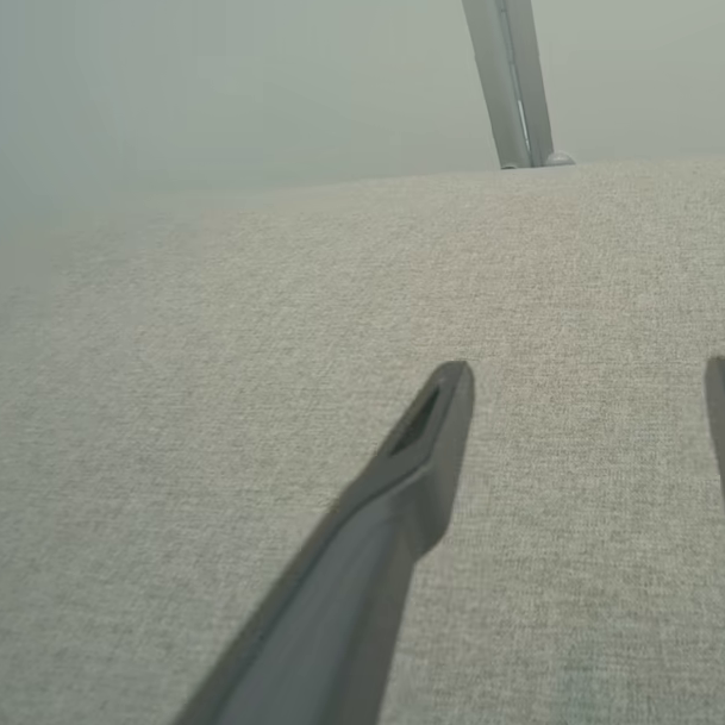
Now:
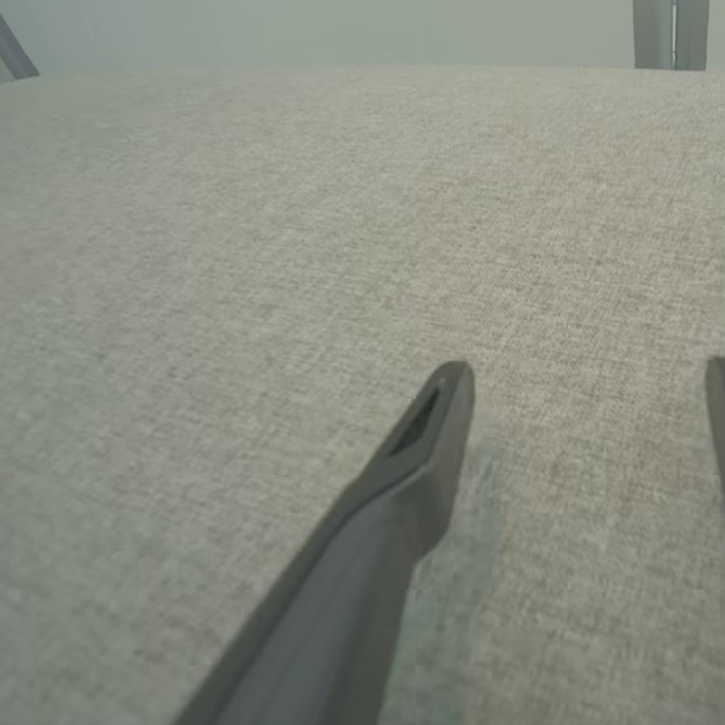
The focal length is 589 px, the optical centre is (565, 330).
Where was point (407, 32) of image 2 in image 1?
[302, 148]
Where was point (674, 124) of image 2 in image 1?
[514, 210]
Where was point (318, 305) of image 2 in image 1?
[319, 343]
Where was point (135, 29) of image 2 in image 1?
[37, 170]
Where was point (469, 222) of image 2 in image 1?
[398, 285]
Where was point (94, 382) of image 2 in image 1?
[193, 405]
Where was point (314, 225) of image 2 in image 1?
[300, 302]
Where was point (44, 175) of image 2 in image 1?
[71, 301]
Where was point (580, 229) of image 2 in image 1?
[464, 279]
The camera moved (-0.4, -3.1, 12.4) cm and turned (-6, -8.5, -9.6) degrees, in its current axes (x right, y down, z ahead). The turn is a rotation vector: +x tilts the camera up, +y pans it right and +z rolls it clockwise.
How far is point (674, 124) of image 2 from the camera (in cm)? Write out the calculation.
Match in image 1: (514, 210)
Lens distortion: small
Corrected for the turn = (514, 210) rotated by (6, 8.5, 9.6) degrees = (628, 144)
Parallax in x = 628 - 674 = -46 px
Pixels from centre = 628 - 565 = 63 px
Depth = (focal length * move right - pixels from centre * move ahead) / parallax = (589 * (-0.4) - 63 * 12.4) / (-46) = (-235.6 - 781.2) / (-46) = -1016.8 / (-46) = 22.1 cm
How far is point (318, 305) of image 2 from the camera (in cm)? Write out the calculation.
Match in image 1: (319, 343)
Lens distortion: small
Corrected for the turn = (319, 343) rotated by (6, 8.5, 9.6) degrees = (421, 250)
Parallax in x = 421 - 318 = 103 px
Pixels from centre = 421 - 565 = -144 px
Depth = (focal length * move right - pixels from centre * move ahead) / parallax = (589 * (-0.4) - (-144) * 12.4) / 103 = (-235.6 - (-1785.6)) / 103 = 1550 / 103 = 15.0 cm
